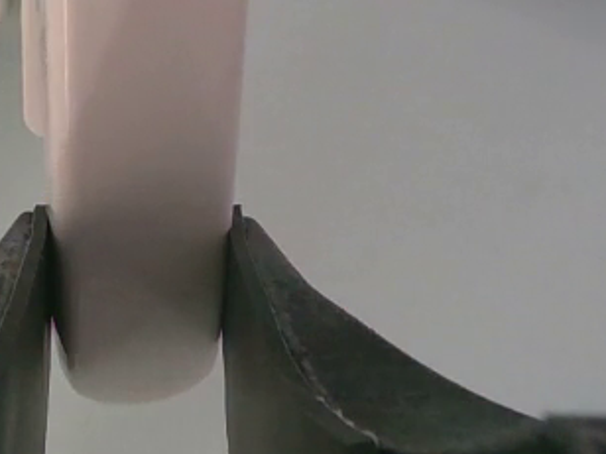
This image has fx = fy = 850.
The surface at (x=294, y=34) has a depth from the camera of 30.9 cm.
Measured from the camera, the surface at (x=150, y=101) is 11.7 cm away.
The camera is separated from the surface at (x=258, y=329) by 9.5 cm.
